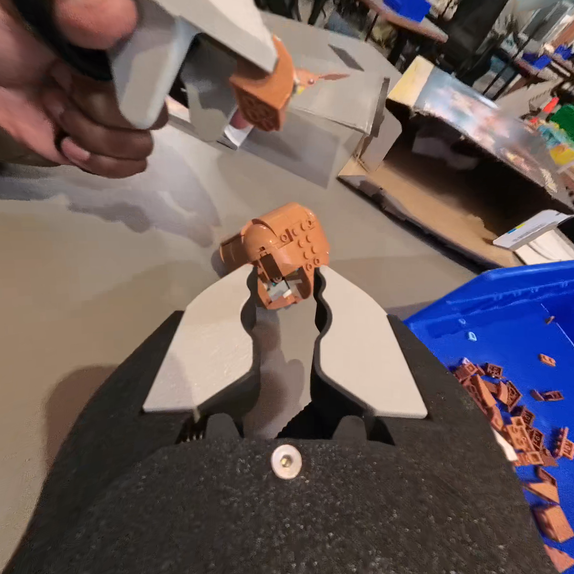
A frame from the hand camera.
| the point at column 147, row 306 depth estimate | 17.0 centimetres |
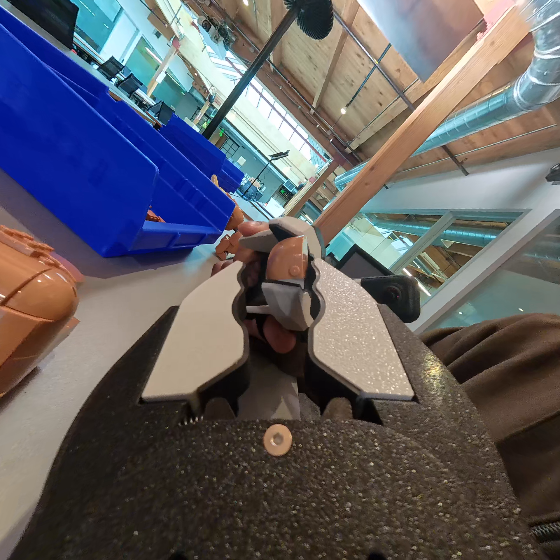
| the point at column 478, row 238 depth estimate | 327.0 centimetres |
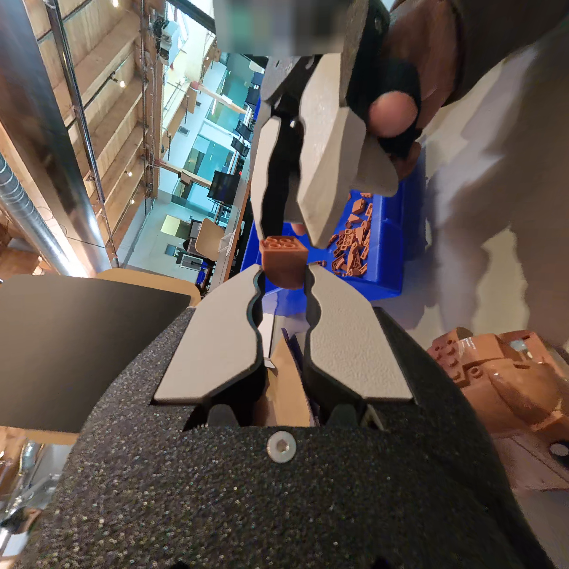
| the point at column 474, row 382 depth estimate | 10.7 centimetres |
